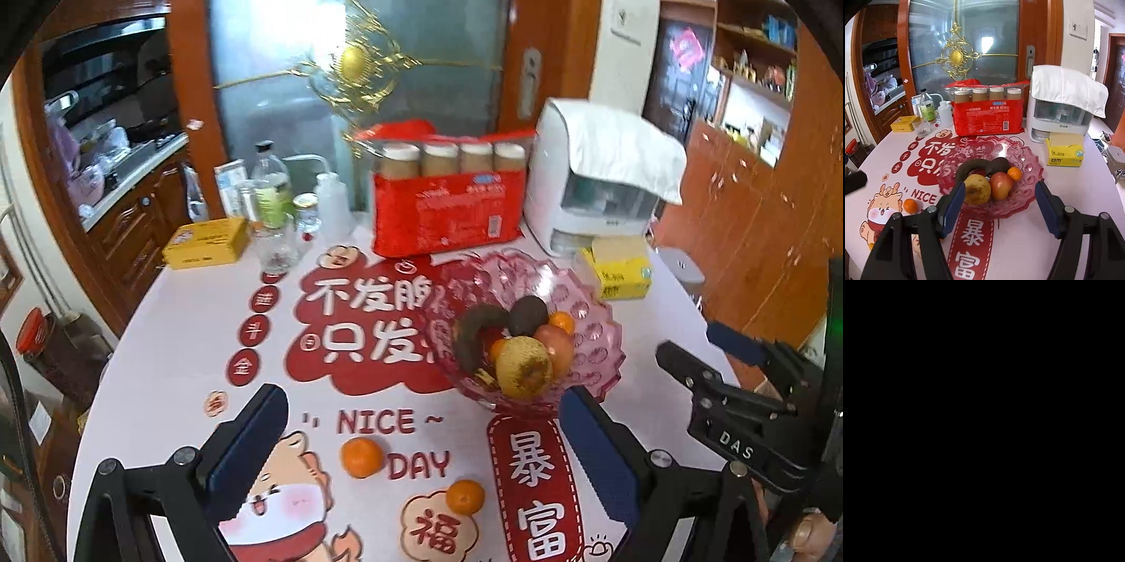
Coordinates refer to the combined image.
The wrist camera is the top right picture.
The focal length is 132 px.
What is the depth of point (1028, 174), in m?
0.35
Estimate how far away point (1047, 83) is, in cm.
34.5
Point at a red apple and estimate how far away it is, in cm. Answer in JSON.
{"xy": [1000, 185], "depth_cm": 30.0}
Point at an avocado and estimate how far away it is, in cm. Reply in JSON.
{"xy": [998, 165], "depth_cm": 35.4}
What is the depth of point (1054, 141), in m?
0.41
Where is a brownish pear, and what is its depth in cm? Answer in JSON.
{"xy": [977, 189], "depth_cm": 26.3}
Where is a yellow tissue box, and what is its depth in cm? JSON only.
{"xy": [1064, 154], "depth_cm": 39.0}
